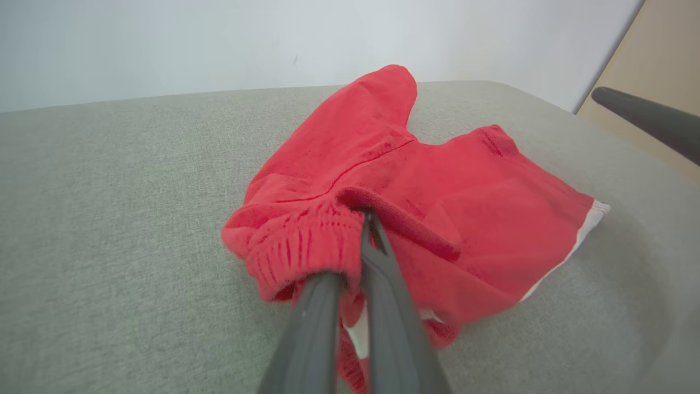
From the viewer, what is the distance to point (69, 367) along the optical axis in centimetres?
11.6

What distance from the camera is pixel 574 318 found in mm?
182

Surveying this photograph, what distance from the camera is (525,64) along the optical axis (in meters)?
0.842

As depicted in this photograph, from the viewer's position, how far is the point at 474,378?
146 mm

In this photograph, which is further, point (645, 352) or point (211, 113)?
point (211, 113)

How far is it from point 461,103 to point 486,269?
1.056ft

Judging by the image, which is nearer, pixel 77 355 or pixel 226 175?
pixel 77 355

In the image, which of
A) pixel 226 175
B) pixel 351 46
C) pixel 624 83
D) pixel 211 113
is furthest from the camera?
pixel 624 83

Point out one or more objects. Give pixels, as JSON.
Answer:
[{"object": "garment", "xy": [415, 186]}]

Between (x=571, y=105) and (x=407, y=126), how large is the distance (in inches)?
48.17

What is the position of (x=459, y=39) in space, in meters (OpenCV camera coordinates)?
(0.279, -0.444, 0.687)

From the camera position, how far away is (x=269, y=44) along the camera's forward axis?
509 millimetres

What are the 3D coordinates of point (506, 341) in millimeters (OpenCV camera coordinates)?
(95, 82, 162)

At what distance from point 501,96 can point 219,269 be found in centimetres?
52.8

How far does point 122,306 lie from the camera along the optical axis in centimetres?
13.7

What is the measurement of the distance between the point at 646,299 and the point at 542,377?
138 mm

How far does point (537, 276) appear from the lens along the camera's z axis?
0.199 metres

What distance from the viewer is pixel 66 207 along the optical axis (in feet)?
0.567
